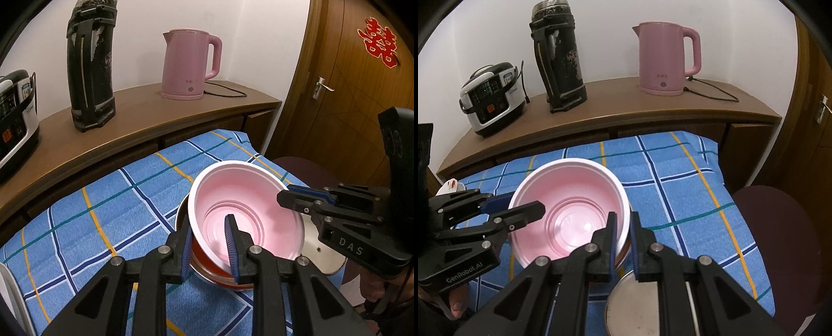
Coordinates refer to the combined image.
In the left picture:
### Between the pink bowl at (249, 206) and the surface at (100, 156), which is at greater depth?
The surface at (100, 156) is more distant.

### Say whether the surface at (313, 199) is located less than 2.7 inches from the camera that shot this. Reply YES or NO.
NO.

### Of the surface at (83, 165) and the surface at (107, 219), which lies nearer to the camera?
Going with the surface at (107, 219).

### Does the surface at (126, 84) lie beyond 40 inches of the camera? Reply YES or NO.
NO.

### Looking at this photo, what's the depth of the surface at (271, 262)?
2.7 inches or so.

### Let me know the depth of the surface at (142, 268).
It's roughly 2.5 inches from the lens.

